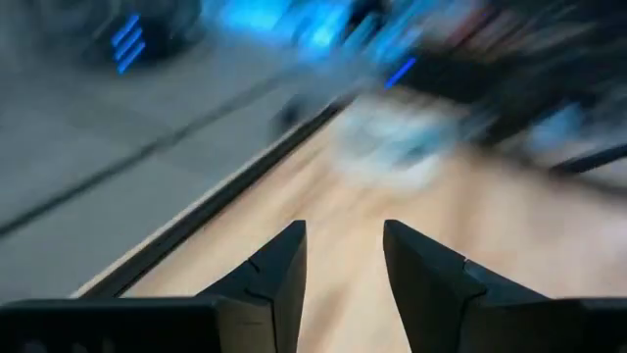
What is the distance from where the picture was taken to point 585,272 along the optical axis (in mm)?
412

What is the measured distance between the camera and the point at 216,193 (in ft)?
1.437

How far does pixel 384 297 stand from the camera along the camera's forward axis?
1.192 feet

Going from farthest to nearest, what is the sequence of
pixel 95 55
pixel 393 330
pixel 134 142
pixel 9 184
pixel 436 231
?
pixel 95 55 > pixel 134 142 > pixel 9 184 > pixel 436 231 > pixel 393 330

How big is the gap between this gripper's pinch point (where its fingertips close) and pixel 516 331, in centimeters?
6.6

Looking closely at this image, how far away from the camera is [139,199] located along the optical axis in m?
1.519

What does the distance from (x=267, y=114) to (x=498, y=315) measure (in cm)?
221.8

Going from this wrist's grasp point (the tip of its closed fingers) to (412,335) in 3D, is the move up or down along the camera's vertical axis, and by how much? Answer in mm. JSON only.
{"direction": "down", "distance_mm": 22}

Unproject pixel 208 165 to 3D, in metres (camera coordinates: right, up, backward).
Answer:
(-0.596, 0.079, -1.744)

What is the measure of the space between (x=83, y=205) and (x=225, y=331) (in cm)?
179.0

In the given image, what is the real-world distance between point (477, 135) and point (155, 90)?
230.0cm

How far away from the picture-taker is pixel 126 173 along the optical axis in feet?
5.390

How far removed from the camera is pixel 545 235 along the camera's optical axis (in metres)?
0.455

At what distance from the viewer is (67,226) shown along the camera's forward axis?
137.1 centimetres

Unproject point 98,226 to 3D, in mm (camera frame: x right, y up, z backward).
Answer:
(-960, -208, -1384)

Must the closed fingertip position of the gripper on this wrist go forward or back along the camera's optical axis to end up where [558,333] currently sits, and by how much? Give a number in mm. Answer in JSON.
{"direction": "back", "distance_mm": 70}

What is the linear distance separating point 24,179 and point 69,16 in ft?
6.225

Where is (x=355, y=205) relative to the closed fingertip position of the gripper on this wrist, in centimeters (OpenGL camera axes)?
(4.6, -1.9, -35.9)

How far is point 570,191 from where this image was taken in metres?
0.535

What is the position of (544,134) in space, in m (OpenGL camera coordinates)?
(0.450, 0.089, -0.623)

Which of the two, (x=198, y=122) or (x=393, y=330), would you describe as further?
(x=198, y=122)

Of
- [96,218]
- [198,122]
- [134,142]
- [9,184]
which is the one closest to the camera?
[96,218]

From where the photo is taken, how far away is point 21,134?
1.797m

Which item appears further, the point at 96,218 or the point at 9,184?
the point at 9,184

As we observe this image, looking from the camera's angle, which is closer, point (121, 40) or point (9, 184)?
point (9, 184)

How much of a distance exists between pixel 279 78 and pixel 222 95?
20.62 inches

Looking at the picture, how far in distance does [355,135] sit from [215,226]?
314mm
